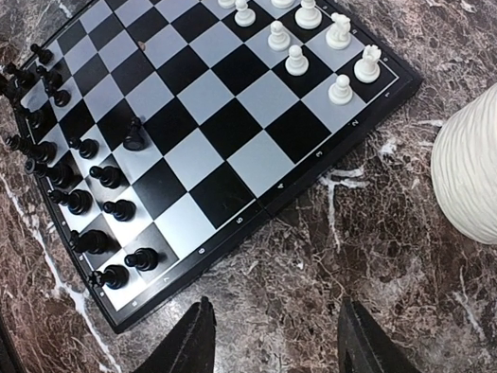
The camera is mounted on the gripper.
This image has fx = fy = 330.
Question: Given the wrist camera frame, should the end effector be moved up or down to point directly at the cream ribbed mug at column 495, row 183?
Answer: up

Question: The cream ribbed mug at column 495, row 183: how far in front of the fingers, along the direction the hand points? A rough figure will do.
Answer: ~5 centimetres

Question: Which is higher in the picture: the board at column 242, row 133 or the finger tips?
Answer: the board at column 242, row 133

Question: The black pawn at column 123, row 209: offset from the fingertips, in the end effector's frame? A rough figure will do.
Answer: left 10 centimetres; down 4 centimetres; forward 10 centimetres

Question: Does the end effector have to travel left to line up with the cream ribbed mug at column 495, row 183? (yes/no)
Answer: no

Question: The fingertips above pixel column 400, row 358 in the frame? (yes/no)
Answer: yes

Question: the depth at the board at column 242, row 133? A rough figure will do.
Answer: ~21 centimetres

